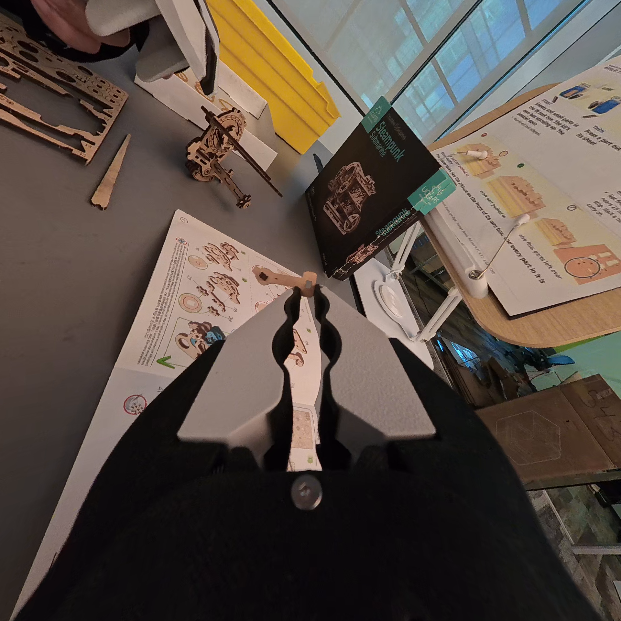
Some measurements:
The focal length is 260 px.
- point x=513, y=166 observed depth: 12.2 in
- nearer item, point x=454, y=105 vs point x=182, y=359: point x=182, y=359
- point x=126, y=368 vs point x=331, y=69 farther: point x=331, y=69
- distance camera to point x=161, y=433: 2.5 in
